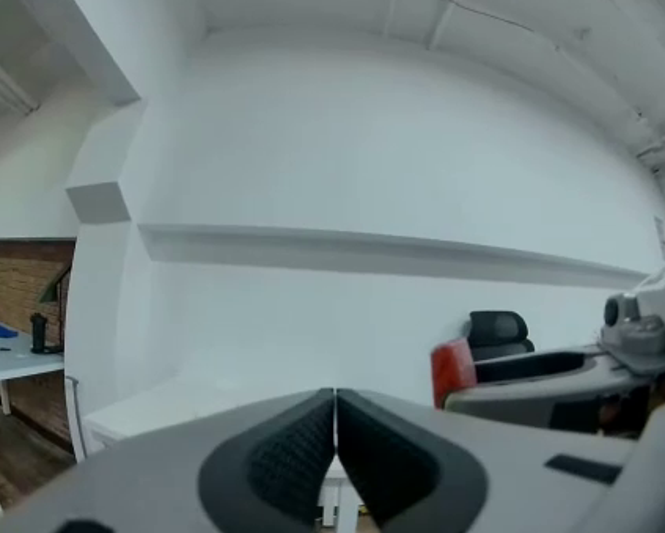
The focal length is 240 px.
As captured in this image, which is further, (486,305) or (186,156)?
(486,305)

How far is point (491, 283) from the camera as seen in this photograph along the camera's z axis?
47.46 inches

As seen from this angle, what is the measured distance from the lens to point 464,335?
1.140m

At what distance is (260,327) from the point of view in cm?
108.1

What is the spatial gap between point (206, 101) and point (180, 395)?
149.5 centimetres

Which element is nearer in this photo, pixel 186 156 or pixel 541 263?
pixel 186 156

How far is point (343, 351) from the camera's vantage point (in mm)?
1087

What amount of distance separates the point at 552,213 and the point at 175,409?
2157 mm

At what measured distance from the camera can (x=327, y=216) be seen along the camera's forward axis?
1.033 meters

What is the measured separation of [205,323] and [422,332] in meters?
1.080

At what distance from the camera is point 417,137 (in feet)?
3.755

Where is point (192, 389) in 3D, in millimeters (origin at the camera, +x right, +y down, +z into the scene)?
(-609, 527, 874)

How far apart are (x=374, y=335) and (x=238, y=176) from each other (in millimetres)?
1000

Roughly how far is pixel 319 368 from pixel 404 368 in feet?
1.380

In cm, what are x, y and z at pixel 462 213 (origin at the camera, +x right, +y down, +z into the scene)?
(65.2, -27.2, 108.4)

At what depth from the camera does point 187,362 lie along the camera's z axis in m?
1.020

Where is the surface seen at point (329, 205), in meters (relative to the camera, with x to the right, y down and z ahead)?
(-0.015, -0.275, 1.042)

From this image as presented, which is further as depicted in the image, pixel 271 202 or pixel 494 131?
pixel 494 131

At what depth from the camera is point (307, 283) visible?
113.7 centimetres

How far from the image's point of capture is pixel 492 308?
3.866ft

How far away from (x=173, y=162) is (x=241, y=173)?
39.3cm
